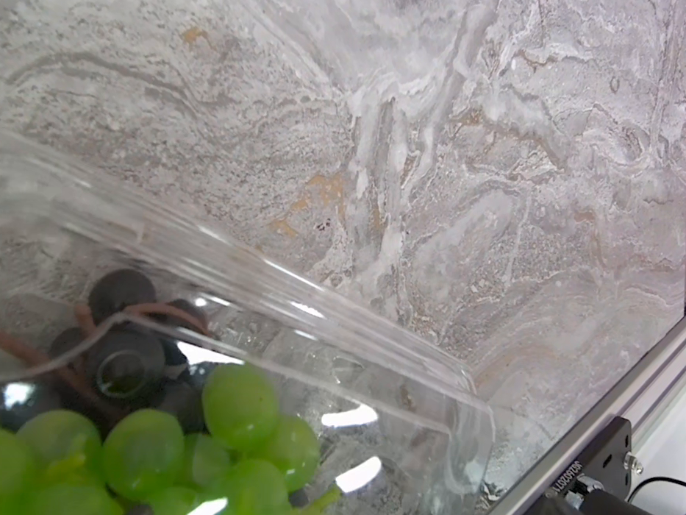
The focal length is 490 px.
- Which is closer: point [565, 32], point [336, 1]?
- point [336, 1]
- How far off is point [667, 8] from whoever took this picture?
- 387 mm
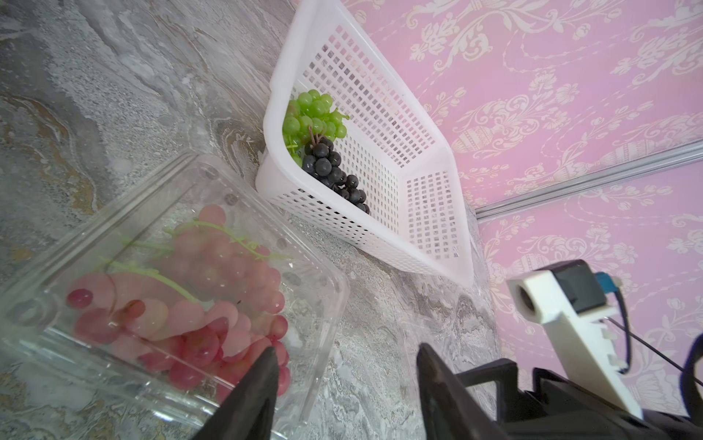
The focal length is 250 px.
- Which is closer: point [226, 97], the white basket @ [429, 213]?
- point [226, 97]
- How far off is point [505, 188] from whoever took this picture?
- 796 mm
